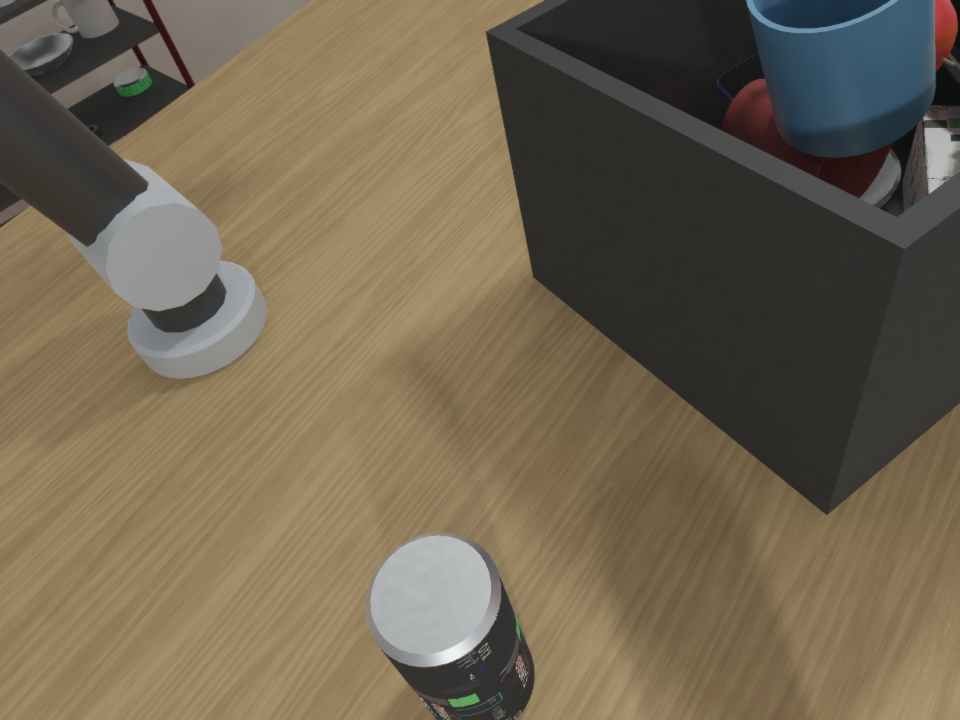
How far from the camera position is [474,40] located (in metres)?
0.951

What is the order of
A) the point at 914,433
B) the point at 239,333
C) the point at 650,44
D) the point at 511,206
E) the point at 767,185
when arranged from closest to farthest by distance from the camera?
1. the point at 767,185
2. the point at 914,433
3. the point at 650,44
4. the point at 239,333
5. the point at 511,206

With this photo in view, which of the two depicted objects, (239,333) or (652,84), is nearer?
(652,84)

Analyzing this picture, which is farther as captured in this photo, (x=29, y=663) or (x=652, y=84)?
(x=652, y=84)

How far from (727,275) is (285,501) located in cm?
34.3

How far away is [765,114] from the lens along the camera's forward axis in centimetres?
50.8

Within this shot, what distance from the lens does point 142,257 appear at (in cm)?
57.2

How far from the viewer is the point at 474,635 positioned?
347 mm

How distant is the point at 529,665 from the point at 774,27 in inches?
14.25

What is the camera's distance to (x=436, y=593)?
1.189 feet

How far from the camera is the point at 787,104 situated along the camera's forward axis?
0.442 m

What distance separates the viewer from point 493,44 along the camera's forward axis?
49.9 cm

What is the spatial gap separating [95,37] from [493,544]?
179.0 cm

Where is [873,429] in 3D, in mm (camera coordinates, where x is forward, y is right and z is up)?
(431, 219, -39)

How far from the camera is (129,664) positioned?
1.651 feet

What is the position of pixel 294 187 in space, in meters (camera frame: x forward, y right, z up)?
(0.820, -0.196, 0.182)

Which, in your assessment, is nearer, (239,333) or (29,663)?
(29,663)

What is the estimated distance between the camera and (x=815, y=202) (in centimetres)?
34.1

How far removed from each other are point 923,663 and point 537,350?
1.054ft

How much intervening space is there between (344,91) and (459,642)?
75.3 cm

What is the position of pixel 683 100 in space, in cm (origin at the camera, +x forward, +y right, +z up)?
(62.3, 16.3, 20.8)

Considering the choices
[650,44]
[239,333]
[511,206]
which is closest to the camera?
[650,44]

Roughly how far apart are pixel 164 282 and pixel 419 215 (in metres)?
0.252
